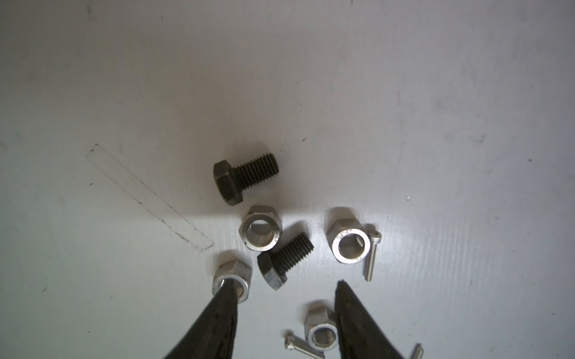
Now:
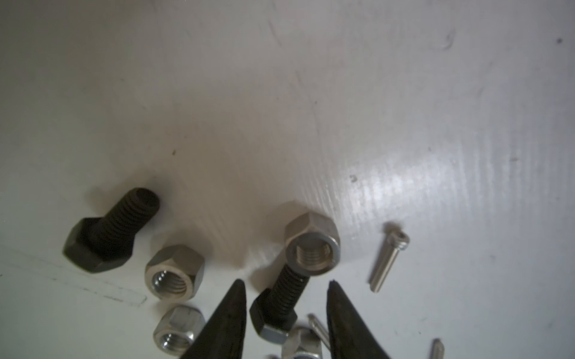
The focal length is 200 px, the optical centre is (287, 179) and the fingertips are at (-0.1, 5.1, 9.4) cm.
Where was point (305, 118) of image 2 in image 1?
[395, 150]
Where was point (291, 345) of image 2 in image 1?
[319, 318]
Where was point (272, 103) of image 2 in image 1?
[380, 133]
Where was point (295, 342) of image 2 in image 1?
[323, 317]
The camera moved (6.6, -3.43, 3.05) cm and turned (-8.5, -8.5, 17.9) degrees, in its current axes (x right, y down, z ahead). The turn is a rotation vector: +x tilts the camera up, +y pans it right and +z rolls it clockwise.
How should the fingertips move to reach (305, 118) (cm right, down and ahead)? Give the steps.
Match in image 1: (395, 150)
Lens distortion: small
Corrected for the turn = (395, 150) rotated by (8.5, 8.5, -17.9) degrees = (421, 73)
Shift in x = 421 - 305 = 116 px
Pixels from centre = 421 - 287 = 134 px
Depth = (focal length * move right - pixels from centre * move ahead) / shift = (200 * 6.6 - 134 * 3.05) / 116 = (1320 - 408.7) / 116 = 911.3 / 116 = 7.9 cm
Right of the camera ≈ 0.7 cm
Down from the camera ≈ -2.2 cm
Offset = (right, down, depth) - fingertips = (0.7, -2.2, 7.9) - (-0.1, 5.1, 9.4) = (0.8, -7.3, -1.5) cm
Between the fingers? no
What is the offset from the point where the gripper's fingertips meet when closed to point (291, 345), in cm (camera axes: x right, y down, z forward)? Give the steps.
Match in image 1: (319, 318)
Lens distortion: small
Corrected for the turn = (319, 318) rotated by (8.5, 8.5, -17.9) degrees = (382, 264)
Shift in x = 382 - 291 = 91 px
Pixels from centre = 382 - 287 = 95 px
Depth = (focal length * move right - pixels from centre * move ahead) / shift = (200 * 6.6 - 95 * 3.05) / 91 = (1320 - 289.75) / 91 = 1030.25 / 91 = 11.3 cm
Right of the camera ≈ 0.2 cm
Down from the camera ≈ 8.8 cm
Offset = (right, down, depth) - fingertips = (0.2, 8.8, 11.3) - (-0.1, 5.1, 9.4) = (0.3, 3.7, 1.9) cm
Between the fingers? no
